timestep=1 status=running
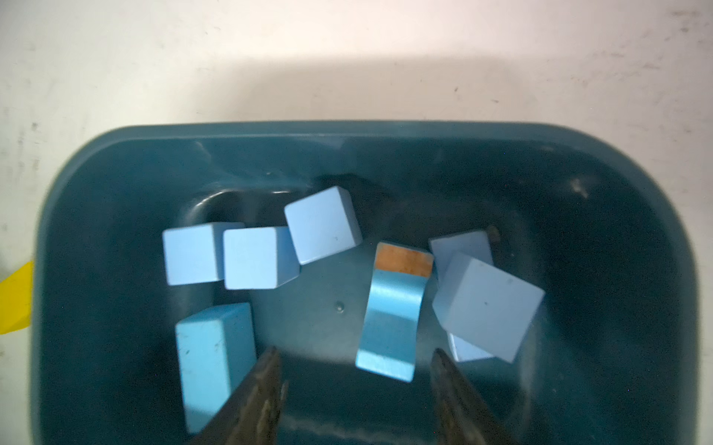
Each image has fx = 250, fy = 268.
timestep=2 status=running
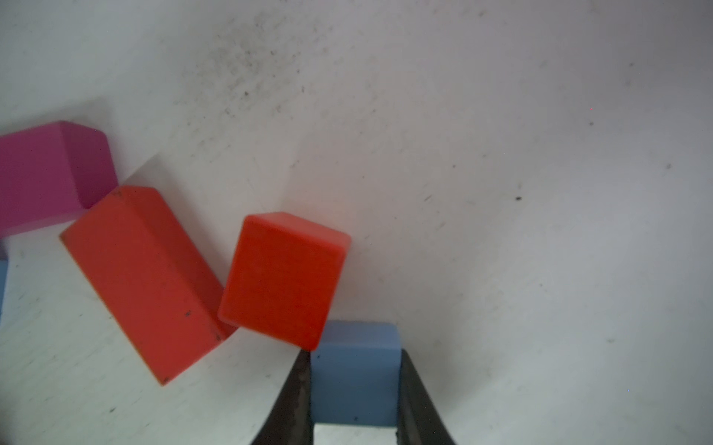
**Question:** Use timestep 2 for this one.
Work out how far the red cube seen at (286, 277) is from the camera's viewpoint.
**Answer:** 7.3cm

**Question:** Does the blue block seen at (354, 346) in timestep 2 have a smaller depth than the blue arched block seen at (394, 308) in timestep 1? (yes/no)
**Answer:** yes

